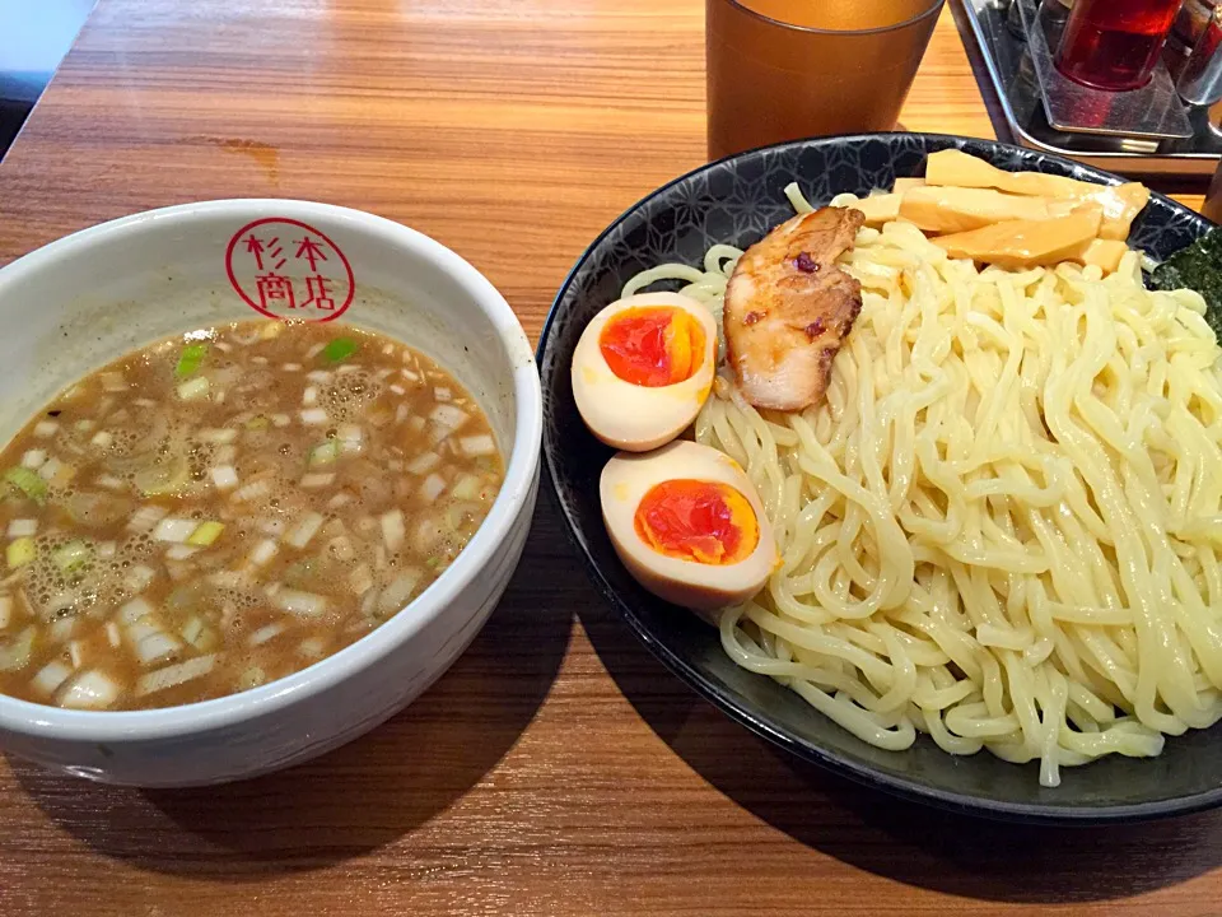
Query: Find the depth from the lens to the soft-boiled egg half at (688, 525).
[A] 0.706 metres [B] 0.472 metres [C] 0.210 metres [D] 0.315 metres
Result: [D] 0.315 metres
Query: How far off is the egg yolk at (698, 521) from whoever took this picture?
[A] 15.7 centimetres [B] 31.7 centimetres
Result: [B] 31.7 centimetres
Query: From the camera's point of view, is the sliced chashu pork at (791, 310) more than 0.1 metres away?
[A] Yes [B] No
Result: [A] Yes
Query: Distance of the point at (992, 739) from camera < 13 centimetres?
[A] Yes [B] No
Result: [B] No
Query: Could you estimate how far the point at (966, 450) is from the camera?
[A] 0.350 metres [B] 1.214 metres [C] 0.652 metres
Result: [A] 0.350 metres
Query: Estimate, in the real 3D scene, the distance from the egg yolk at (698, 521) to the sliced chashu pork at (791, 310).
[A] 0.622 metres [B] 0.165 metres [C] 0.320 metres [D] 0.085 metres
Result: [D] 0.085 metres
